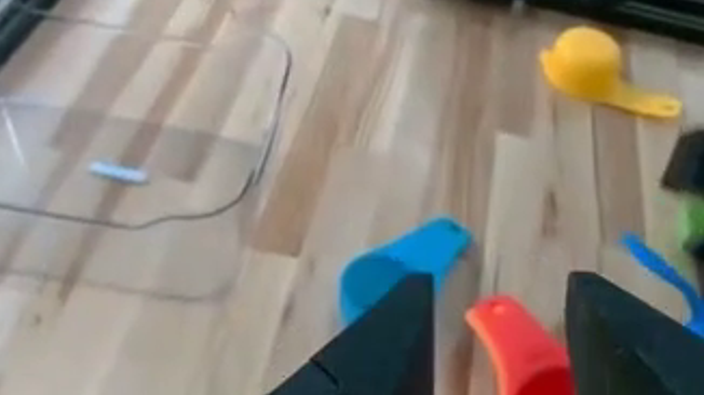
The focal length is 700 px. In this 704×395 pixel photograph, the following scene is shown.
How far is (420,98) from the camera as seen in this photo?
0.627 meters

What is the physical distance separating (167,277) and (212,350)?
2.55 inches

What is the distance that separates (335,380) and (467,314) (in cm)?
38.9

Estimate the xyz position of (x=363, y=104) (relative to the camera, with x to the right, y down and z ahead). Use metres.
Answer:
(0.012, -0.081, 0.615)

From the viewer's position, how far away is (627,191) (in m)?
0.578

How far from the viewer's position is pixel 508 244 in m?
0.533

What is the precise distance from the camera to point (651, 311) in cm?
8.6

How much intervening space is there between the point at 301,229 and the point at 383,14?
0.909 ft

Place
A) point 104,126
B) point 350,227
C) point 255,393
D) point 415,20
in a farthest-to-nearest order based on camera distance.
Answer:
1. point 415,20
2. point 104,126
3. point 350,227
4. point 255,393

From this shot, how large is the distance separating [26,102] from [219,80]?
0.481 ft

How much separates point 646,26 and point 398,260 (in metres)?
0.437

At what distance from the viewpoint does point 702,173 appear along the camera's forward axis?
31.7 centimetres

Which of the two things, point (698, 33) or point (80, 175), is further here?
point (698, 33)

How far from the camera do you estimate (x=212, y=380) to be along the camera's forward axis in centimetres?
45.0

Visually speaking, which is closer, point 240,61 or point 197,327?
point 197,327

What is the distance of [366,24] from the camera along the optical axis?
685 millimetres

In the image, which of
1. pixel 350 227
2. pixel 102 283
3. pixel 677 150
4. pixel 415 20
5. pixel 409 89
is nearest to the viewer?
pixel 677 150

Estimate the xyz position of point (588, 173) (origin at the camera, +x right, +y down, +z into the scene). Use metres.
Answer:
(0.205, -0.021, 0.587)

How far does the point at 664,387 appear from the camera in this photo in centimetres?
6.8

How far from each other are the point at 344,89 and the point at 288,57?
0.206 feet

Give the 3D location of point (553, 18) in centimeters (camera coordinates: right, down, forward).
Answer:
(21.6, -19.2, 72.5)

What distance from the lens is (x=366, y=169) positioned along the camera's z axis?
1.868 feet

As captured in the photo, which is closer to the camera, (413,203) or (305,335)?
(305,335)
